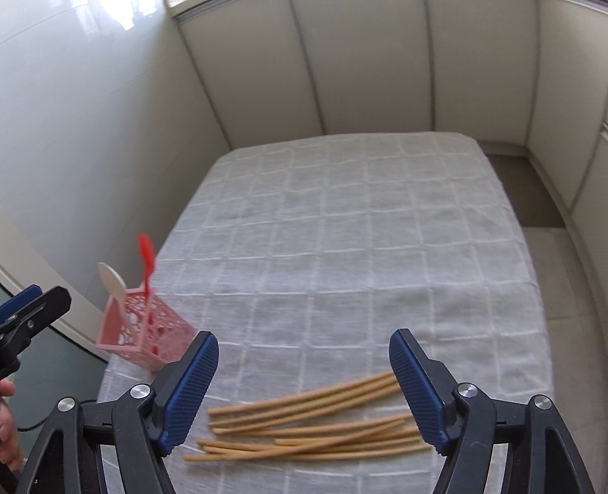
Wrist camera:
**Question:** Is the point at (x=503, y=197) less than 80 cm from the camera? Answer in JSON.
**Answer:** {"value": true}

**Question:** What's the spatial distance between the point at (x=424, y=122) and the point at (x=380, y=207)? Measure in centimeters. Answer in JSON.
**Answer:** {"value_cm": 62.7}

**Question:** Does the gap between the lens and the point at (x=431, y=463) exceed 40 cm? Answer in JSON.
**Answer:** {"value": false}

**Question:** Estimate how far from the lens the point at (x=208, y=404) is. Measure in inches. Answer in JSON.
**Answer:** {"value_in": 10.8}

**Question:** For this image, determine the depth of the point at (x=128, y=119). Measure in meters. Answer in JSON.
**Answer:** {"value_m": 0.546}

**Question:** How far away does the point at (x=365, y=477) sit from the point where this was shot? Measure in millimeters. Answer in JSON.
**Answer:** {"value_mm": 199}

